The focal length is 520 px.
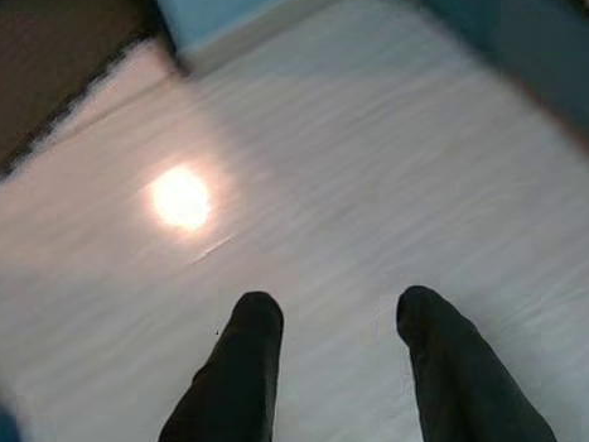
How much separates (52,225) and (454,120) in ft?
2.421

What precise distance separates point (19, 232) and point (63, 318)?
0.204 m

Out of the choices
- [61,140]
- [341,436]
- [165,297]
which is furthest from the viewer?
[61,140]

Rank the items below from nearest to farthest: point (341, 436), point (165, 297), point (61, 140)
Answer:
point (341, 436), point (165, 297), point (61, 140)

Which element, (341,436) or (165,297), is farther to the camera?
(165,297)

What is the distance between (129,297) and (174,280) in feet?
0.262

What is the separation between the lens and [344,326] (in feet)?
2.532

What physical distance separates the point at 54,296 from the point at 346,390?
0.512 metres

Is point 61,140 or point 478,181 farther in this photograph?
point 61,140

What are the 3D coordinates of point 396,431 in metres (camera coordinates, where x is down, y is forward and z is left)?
(0.286, 0.689, -0.140)

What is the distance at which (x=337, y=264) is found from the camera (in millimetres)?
815

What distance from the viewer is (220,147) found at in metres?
0.942

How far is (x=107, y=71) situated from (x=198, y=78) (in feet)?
0.695

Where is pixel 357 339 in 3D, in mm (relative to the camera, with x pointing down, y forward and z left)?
(176, 761, -95)

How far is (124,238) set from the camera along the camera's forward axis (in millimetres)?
894

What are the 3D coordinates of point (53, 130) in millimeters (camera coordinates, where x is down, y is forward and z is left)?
(-181, 1038, 482)

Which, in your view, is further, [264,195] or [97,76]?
[97,76]

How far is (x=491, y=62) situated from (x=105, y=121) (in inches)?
29.23

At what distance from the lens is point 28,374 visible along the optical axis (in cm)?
81.8

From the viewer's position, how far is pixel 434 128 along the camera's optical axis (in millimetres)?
885

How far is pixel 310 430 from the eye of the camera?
0.709m

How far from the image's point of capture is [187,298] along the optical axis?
0.826m

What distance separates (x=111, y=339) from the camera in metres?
0.820
